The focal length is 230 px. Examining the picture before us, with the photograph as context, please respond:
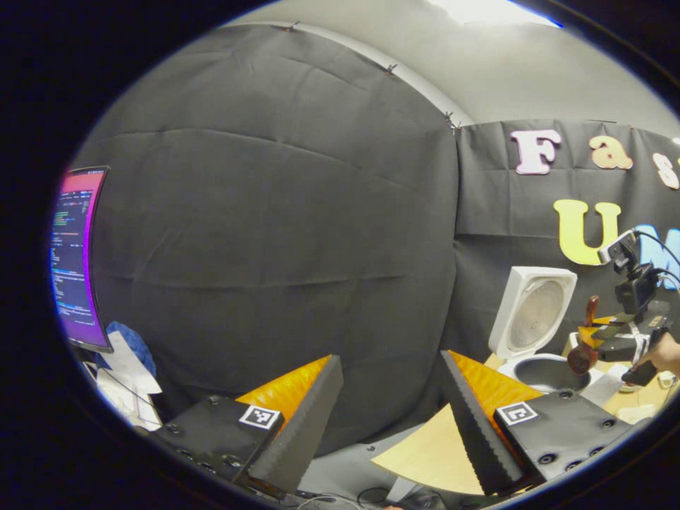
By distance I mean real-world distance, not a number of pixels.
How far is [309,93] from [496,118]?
10.833 feet

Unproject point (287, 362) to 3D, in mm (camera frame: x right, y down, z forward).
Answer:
(-176, 361, 603)

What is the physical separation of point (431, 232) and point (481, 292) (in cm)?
43.4

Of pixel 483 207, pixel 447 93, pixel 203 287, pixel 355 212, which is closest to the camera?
pixel 203 287

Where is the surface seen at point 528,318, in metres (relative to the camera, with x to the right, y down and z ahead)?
(0.437, 0.176, 0.377)

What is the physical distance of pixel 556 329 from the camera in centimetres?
37.7

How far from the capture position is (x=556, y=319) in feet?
1.241

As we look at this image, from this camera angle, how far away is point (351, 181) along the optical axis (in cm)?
70.9

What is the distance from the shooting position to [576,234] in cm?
57.1

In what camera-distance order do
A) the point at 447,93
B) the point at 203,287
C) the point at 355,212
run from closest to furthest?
the point at 203,287 < the point at 355,212 < the point at 447,93

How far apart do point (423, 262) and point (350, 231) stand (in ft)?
1.422

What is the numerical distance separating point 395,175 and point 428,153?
33.7 centimetres

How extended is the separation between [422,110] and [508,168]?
0.609m

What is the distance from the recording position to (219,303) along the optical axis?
0.495m

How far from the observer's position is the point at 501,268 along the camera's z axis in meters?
0.885

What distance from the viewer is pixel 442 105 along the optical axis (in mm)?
2043

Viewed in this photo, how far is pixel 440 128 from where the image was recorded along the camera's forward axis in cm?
105.7

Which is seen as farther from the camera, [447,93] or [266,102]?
[447,93]

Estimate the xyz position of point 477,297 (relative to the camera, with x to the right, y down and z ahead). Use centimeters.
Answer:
(67.9, 24.5, 96.5)

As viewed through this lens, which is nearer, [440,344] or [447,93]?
[440,344]

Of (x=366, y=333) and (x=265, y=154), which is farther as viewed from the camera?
(x=366, y=333)

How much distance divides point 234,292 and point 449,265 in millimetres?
1000

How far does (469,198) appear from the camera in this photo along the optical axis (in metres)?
1.070
